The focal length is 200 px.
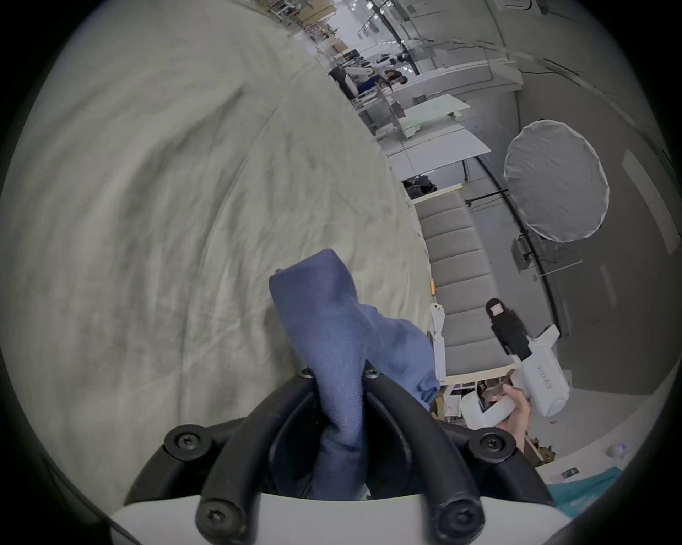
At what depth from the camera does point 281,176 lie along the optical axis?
0.619ft

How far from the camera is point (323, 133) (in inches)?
12.31

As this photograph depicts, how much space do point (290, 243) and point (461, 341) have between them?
995 millimetres

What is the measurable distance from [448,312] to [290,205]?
1.01m

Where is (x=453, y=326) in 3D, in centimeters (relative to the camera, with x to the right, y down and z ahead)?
(56.8, 27.1, 89.9)

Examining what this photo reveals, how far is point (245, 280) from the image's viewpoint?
0.433 feet

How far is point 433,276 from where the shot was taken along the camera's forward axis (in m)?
1.06

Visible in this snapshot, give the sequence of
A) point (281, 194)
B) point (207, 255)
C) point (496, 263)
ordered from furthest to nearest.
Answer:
point (496, 263)
point (281, 194)
point (207, 255)

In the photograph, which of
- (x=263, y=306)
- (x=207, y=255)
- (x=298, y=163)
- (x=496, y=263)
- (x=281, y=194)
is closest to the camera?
(x=207, y=255)

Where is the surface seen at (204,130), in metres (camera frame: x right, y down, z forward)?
(-0.110, -0.115, 0.111)

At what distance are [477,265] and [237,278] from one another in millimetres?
1143

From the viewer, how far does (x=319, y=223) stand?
0.754 ft

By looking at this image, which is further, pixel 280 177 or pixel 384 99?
pixel 384 99

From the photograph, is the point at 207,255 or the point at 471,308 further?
the point at 471,308

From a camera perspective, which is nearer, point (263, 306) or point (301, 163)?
point (263, 306)

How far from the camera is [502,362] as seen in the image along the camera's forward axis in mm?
690

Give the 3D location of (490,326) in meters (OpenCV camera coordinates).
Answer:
(0.726, 0.262, 0.793)

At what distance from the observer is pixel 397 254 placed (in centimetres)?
51.8

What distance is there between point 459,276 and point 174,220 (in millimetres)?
1153

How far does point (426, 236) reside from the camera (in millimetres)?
1171

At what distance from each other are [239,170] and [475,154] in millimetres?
3163

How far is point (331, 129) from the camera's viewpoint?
363 mm

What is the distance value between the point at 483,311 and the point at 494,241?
7.43 metres
